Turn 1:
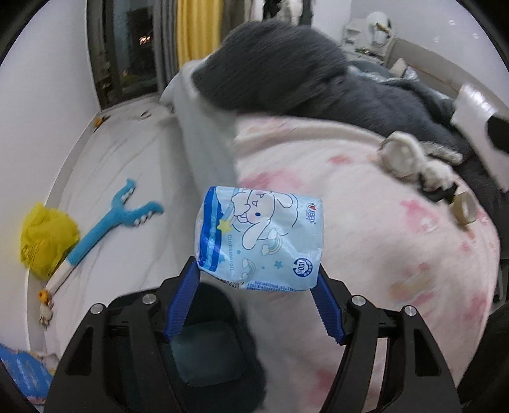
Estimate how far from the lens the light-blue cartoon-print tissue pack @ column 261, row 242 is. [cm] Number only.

10.6

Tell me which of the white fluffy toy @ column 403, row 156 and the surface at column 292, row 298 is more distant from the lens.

white fluffy toy @ column 403, row 156

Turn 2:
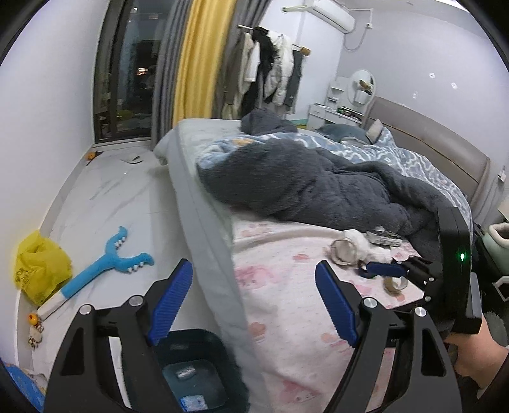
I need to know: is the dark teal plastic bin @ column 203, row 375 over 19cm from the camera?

yes

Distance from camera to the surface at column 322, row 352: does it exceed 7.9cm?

yes

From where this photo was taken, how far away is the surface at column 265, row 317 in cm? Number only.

24.7

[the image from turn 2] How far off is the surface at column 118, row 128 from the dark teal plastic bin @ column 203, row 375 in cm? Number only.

238.3

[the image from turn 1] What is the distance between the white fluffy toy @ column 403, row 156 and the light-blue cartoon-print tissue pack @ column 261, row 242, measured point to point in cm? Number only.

21.9

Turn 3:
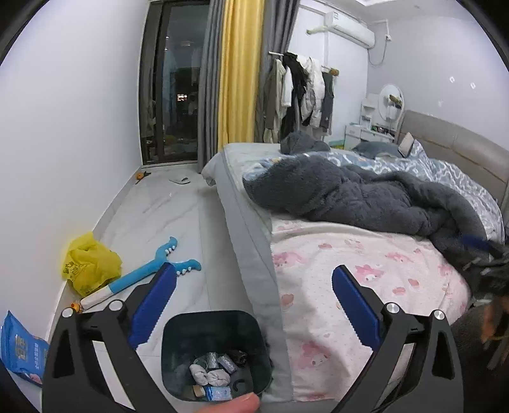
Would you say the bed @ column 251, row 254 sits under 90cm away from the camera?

yes

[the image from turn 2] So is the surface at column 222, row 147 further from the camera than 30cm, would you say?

yes

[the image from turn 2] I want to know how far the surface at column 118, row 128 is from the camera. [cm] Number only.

171.0

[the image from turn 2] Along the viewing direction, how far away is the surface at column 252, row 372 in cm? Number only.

24.9

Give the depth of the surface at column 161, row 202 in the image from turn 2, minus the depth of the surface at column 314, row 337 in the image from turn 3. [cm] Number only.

84.6

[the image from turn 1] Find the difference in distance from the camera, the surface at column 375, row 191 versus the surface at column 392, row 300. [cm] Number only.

6.3

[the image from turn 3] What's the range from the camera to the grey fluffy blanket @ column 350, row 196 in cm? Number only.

47.3

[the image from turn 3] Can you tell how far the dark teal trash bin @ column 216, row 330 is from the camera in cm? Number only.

45.5

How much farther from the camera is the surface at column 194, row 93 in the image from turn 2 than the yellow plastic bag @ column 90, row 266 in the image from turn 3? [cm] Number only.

95.9

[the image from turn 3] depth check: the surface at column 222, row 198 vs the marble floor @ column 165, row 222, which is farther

marble floor @ column 165, row 222

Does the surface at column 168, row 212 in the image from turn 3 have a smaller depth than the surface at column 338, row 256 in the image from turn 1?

no

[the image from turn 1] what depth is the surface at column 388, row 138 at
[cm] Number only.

19.8

